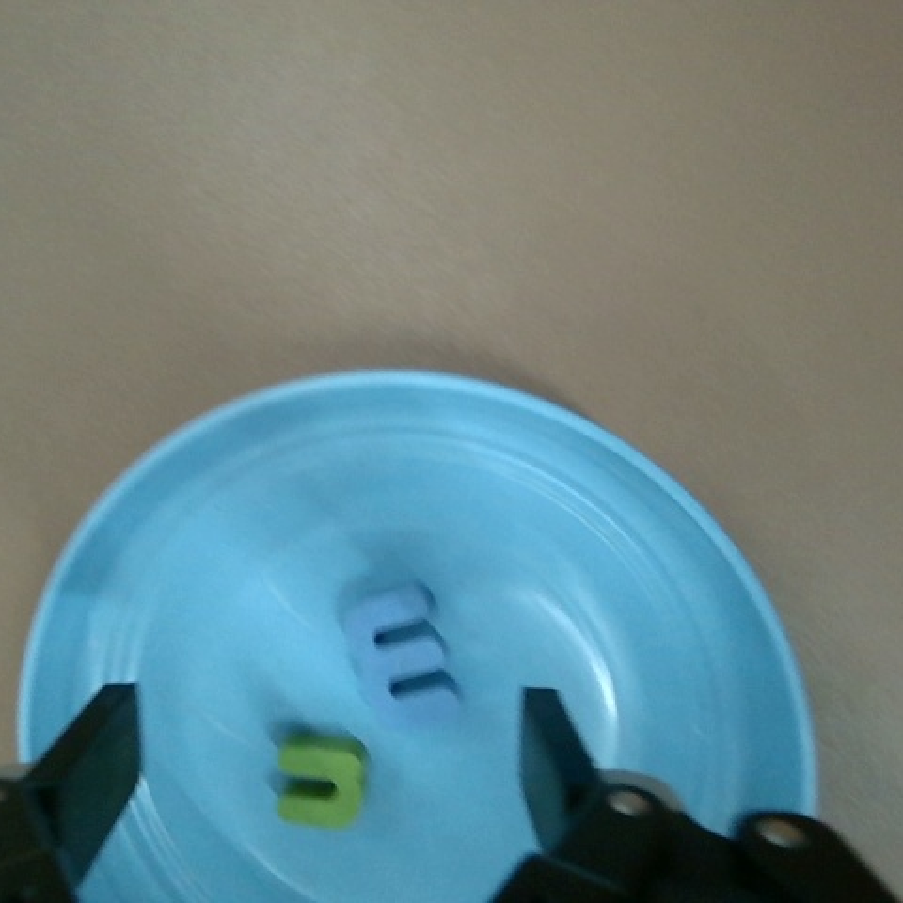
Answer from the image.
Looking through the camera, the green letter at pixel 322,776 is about 0.199 m away.
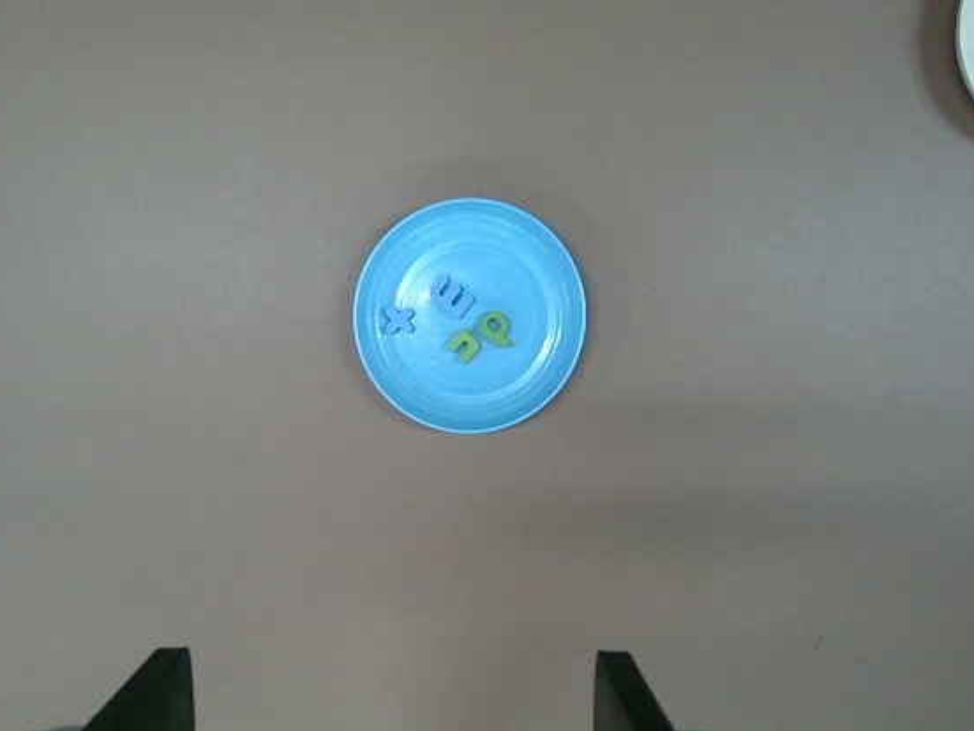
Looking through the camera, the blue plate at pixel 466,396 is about 0.614 m away.
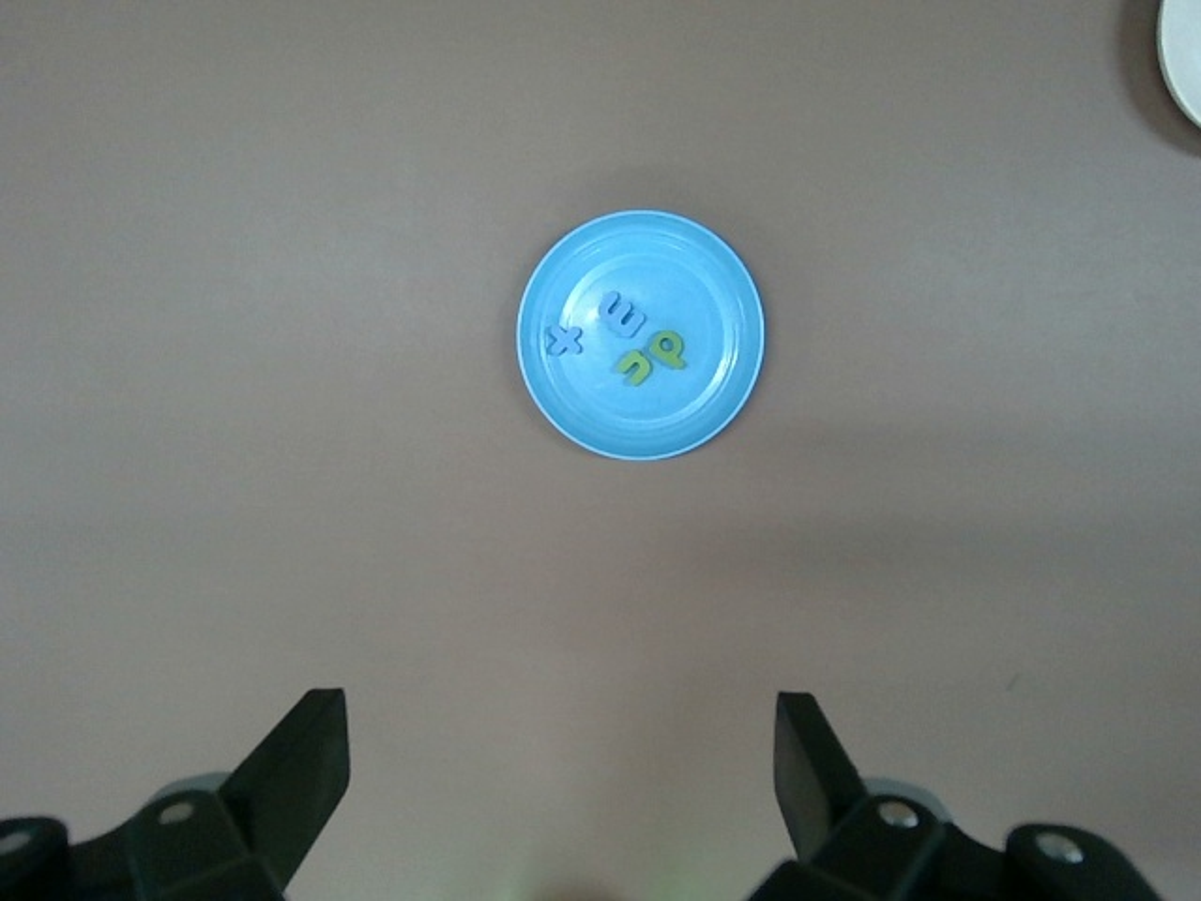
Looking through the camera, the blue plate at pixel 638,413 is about 0.614 m away.
